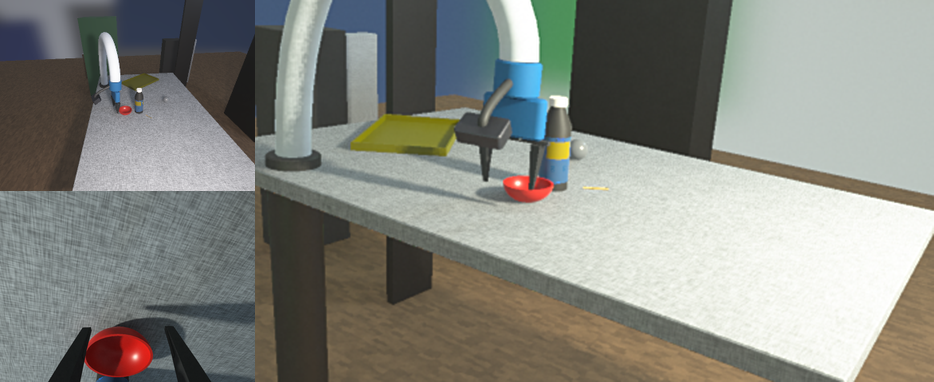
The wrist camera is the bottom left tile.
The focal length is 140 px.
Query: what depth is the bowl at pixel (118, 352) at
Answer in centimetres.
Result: The bowl at pixel (118, 352) sits about 19.4 cm away.
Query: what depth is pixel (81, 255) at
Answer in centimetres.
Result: Pixel (81, 255) sits about 13.0 cm away.
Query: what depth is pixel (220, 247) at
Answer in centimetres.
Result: Pixel (220, 247) sits about 13.0 cm away.
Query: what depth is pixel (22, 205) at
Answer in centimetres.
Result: Pixel (22, 205) sits about 10.9 cm away.
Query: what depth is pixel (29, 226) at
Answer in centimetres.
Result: Pixel (29, 226) sits about 11.7 cm away.
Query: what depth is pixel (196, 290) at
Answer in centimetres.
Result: Pixel (196, 290) sits about 15.3 cm away.
